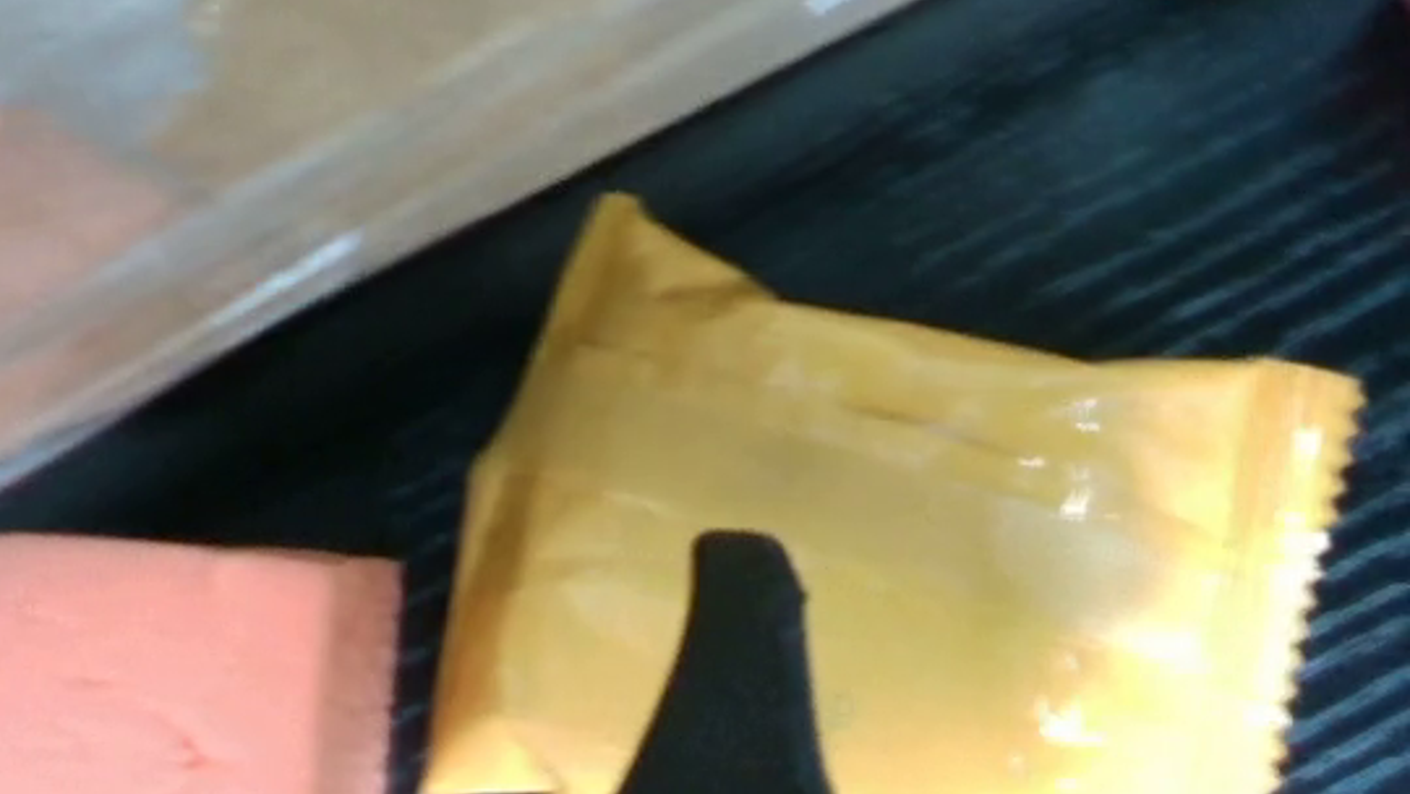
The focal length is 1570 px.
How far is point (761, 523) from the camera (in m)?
0.172
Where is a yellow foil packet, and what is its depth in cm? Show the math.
Location: (1053, 555)
Edges: (472, 486), (1293, 668)
Size in pixels = sqrt((1293 - 472)**2 + (668 - 486)**2) = 841 px
True size ~ 9.4 cm
Distance = focal length * true size / size in pixels = 1570 * 9.4 / 841 = 17.5 cm
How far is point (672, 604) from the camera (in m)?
0.172
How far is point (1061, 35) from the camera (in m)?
0.204
